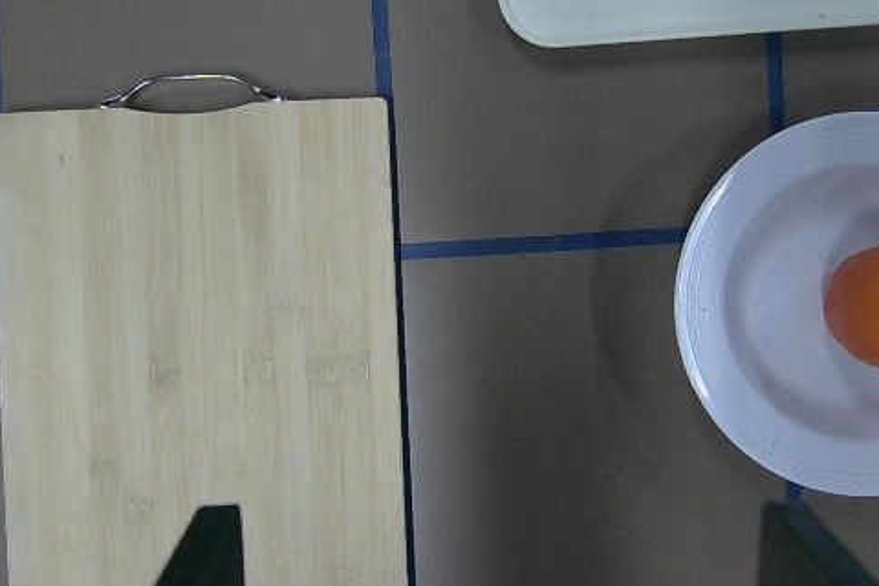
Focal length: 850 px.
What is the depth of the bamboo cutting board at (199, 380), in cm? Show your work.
Actual span ≈ 24.5 cm
Endpoints: (1, 389), (400, 371)
Span in the image = √((400 - 1)² + (389 - 371)²) = 399 px
Distance = focal length × actual span / span in the image = 850 × 24.5 / 399 = 52.2 cm
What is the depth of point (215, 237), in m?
0.519
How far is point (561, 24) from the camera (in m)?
0.520
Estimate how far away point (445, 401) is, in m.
0.525
